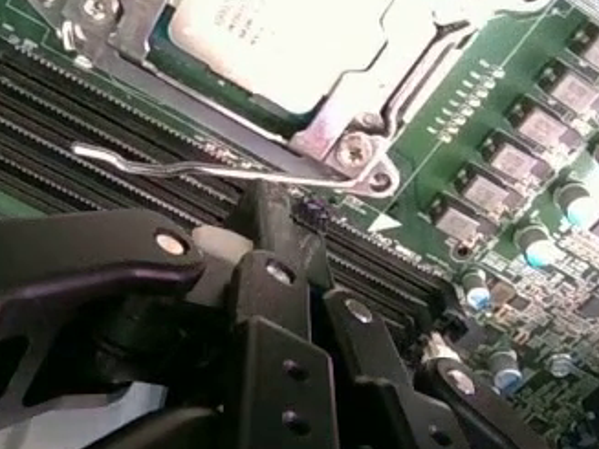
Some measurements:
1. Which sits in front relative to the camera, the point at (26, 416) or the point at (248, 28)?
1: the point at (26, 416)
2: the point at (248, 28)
1
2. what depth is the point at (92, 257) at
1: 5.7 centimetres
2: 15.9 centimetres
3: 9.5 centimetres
3
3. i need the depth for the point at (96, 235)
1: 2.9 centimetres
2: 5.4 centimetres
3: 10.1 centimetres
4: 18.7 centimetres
3
